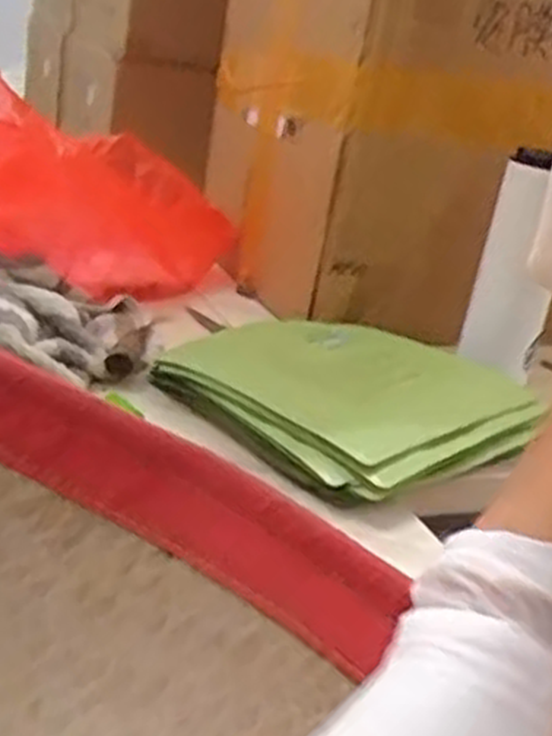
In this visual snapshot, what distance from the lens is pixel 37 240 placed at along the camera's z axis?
2.929ft

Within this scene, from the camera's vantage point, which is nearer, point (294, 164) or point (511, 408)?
point (511, 408)

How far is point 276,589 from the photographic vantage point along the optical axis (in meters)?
0.430

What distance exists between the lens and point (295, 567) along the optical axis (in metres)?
0.425

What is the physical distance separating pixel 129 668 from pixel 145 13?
109.3cm

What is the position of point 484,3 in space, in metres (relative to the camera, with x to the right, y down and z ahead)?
(0.180, -0.316, 0.849)

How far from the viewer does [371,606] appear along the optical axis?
0.413m

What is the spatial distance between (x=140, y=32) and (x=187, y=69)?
0.092 metres

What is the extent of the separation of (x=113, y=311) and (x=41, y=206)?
4.73 inches

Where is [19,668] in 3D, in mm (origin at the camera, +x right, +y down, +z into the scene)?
(-111, 130, 413)

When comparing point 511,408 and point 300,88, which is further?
point 300,88

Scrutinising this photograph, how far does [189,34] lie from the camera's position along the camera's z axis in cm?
135.7

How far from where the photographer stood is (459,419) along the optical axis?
2.388 ft

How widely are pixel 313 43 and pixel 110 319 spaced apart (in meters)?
0.316

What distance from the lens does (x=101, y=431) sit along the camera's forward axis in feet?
1.472

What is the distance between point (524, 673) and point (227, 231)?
91.4 cm

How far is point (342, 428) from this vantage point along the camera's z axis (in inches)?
27.05

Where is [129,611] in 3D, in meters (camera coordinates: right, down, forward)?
(-0.067, 0.111, 0.436)

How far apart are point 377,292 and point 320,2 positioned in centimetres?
27.7

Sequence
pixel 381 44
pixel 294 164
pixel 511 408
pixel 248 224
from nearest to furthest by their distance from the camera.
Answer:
1. pixel 511 408
2. pixel 381 44
3. pixel 294 164
4. pixel 248 224

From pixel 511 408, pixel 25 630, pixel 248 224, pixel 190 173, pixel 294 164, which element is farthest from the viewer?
pixel 190 173

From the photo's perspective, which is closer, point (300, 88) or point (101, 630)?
point (101, 630)

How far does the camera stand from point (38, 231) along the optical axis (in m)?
0.892
